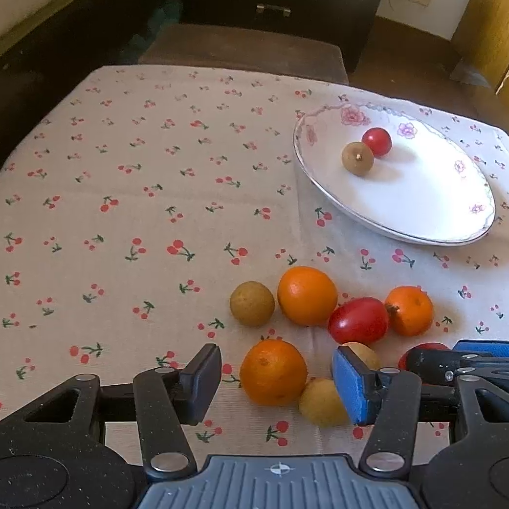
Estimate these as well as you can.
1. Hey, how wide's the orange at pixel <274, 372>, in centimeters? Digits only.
3.4
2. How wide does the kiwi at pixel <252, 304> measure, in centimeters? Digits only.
2.6
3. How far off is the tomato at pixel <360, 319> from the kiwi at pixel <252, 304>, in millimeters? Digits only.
62
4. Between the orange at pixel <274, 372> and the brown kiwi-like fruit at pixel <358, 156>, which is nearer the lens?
orange
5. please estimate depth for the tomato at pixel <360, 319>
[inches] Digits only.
8.1
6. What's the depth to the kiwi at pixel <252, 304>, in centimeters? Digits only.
20.4
